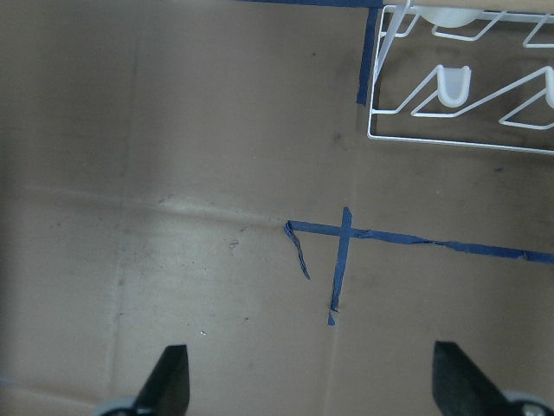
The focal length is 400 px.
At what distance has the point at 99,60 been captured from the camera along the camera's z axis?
0.46m

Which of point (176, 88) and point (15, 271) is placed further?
point (15, 271)

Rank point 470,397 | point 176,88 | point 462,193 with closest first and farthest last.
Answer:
point 470,397
point 462,193
point 176,88

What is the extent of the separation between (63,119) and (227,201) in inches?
8.51

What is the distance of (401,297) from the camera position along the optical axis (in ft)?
1.40

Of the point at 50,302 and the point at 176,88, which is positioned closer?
the point at 176,88

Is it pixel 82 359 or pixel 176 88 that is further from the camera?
pixel 82 359

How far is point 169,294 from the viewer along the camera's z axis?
1.510ft

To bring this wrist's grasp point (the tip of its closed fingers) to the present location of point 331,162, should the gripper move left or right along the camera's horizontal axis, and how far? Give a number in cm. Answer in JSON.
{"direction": "right", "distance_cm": 4.5}

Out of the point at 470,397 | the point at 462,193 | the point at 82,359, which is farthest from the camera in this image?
the point at 82,359

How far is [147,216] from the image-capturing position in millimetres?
459

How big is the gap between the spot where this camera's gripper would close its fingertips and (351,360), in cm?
30.4

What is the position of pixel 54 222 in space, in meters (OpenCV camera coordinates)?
(-0.264, 0.017, 0.474)

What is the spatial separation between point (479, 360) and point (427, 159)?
21.8 centimetres

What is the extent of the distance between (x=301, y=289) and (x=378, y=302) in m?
0.08

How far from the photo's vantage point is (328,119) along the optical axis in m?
0.43

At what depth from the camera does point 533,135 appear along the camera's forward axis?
402 millimetres

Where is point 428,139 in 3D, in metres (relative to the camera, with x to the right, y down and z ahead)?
(0.154, -0.070, 0.415)

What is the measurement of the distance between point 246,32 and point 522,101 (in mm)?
293

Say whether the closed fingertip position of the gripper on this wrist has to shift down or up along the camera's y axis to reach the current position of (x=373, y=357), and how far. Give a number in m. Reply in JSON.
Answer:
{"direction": "down", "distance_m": 0.103}

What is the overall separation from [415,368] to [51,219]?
0.45 m

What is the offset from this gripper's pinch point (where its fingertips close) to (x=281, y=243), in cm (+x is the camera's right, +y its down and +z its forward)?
(-0.9, -1.8, 28.1)

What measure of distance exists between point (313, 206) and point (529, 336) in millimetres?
258

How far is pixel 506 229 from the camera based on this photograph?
410mm

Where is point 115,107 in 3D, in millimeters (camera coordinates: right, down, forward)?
(-186, -114, 458)

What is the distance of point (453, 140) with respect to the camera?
16.22 inches

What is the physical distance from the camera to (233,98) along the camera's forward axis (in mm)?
440
